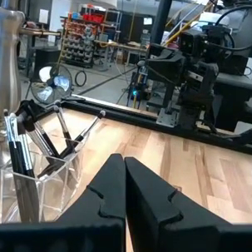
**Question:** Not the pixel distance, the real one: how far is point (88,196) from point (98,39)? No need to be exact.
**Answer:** 3808 mm

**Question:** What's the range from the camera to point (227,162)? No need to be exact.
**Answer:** 490 mm

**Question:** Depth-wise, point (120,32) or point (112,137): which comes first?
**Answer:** Point (112,137)

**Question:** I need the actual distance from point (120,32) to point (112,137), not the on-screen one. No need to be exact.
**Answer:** 3415 mm

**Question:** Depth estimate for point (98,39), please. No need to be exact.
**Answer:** 3663 mm

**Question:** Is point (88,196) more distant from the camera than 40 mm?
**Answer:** Yep

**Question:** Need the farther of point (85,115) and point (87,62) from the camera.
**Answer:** Point (87,62)

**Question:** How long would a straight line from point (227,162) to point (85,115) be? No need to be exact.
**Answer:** 278 mm

